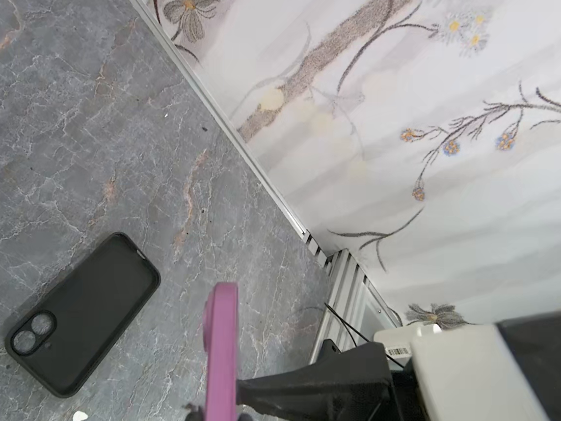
Prompt: Where along the depth axis is the spot at column 0, row 129, counting from the camera in mm? Just the number.
Response: 281

Prompt: What's the camera's distance to the spot at column 280, row 315 in mm? Just the number.
Response: 490

Prompt: Which is at a greater distance from the camera, the spot at column 12, row 100 or the spot at column 60, row 36?
Response: spot at column 60, row 36

Prompt: Quick one: depth of the spot at column 327, row 200 in mm? Just the number.
Response: 677

Prompt: Which one's further back, the spot at column 63, row 109 or the spot at column 260, row 25?
Response: spot at column 260, row 25

